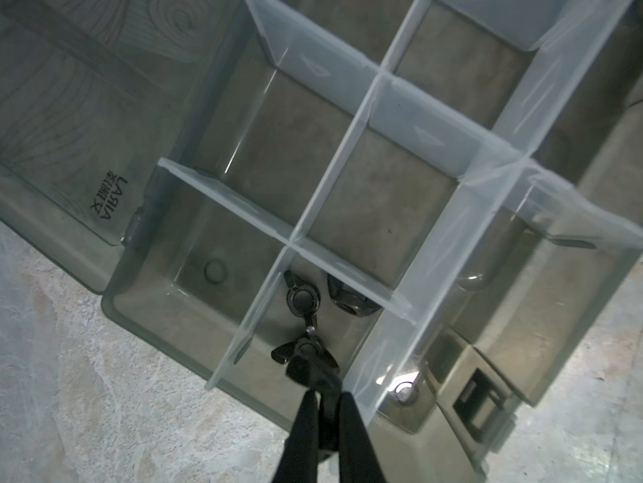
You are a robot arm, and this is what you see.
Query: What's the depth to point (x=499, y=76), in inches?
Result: Approximately 5.9 inches.
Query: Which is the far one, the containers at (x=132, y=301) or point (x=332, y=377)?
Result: The containers at (x=132, y=301), by depth.
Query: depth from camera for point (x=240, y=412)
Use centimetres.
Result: I'd estimate 18.0 centimetres.
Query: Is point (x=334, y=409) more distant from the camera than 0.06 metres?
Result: yes
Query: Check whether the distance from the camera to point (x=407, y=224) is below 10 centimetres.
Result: no
